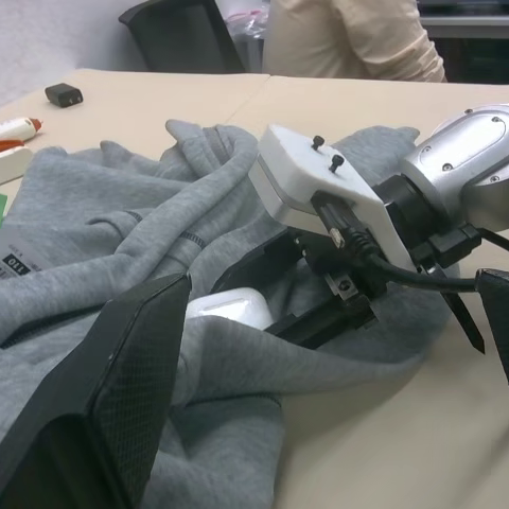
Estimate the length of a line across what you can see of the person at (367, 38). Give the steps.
Actual size ≈ 34.0 cm
Endpoints: (265, 35), (432, 41)
Size in the image = √((432 − 265)² + (41 − 35)²) = 167 px
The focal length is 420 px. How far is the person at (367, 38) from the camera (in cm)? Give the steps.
Distance = focal length × actual size ÷ size in the image = 420 × 34.0 ÷ 167 = 85.5 cm
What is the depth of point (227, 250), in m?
0.272
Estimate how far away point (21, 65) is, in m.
0.660
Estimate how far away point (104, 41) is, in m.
0.794
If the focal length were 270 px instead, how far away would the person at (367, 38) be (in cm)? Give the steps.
Distance = focal length × actual size ÷ size in the image = 270 × 34.0 ÷ 167 = 55.0 cm
